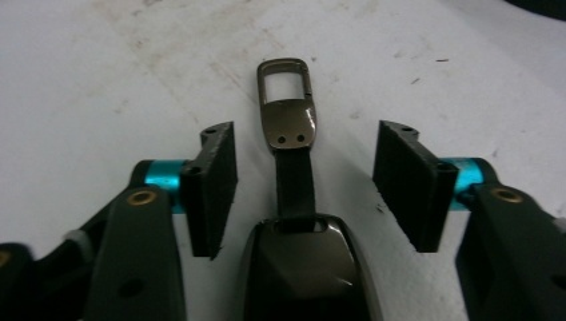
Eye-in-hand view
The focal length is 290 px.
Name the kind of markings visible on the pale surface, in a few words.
Smudges, scuffs and small dark specks
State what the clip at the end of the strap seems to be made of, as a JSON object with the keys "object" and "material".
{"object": "clip", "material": "metal"}
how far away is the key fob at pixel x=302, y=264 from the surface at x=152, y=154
Straight line: 6.9 centimetres.
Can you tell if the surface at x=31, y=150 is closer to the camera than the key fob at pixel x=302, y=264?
No.
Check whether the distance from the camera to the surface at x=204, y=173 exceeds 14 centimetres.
No.
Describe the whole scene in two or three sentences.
A dark, glossy object with a short black strap and a metal clip lies on a pale, scuffed surface. Two black gripper fingers with bright blue parts sit on either side of it. Part of a dark object shows in the top right corner.
